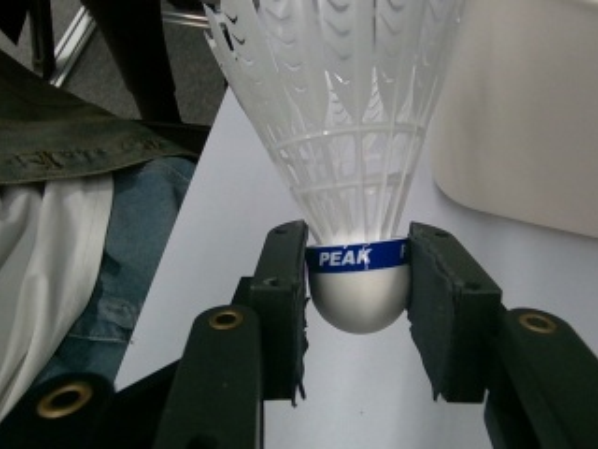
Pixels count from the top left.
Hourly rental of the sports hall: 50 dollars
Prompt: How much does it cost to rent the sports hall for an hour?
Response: Renting the sports hall costs 50 dollars per hour.

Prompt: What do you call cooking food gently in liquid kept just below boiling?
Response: Simmering

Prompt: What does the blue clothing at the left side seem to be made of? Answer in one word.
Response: Denim

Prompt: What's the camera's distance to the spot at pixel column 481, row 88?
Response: 14.9 cm

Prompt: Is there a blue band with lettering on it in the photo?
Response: Yes, there is.

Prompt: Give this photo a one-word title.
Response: Grip

